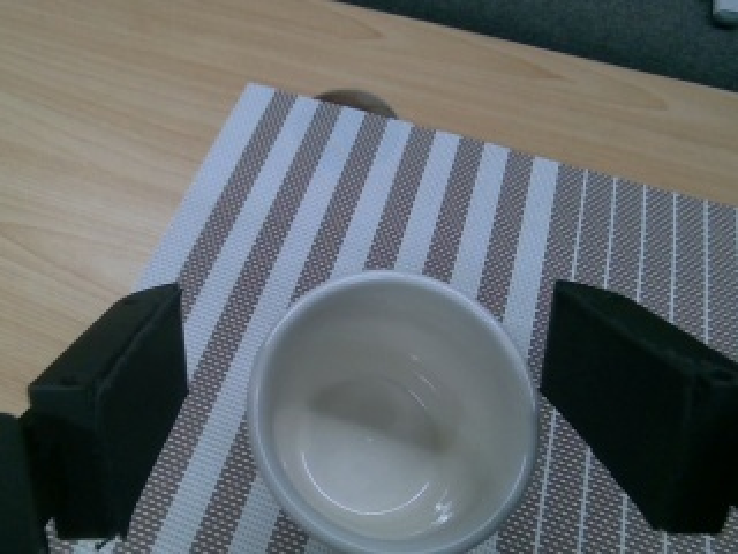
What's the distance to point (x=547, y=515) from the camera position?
Approximately 16.8 cm

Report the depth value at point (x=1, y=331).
Approximately 17.5 cm

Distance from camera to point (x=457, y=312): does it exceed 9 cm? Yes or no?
Yes

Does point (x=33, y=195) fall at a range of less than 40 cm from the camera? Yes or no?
Yes

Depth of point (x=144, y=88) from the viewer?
Approximately 23.3 cm

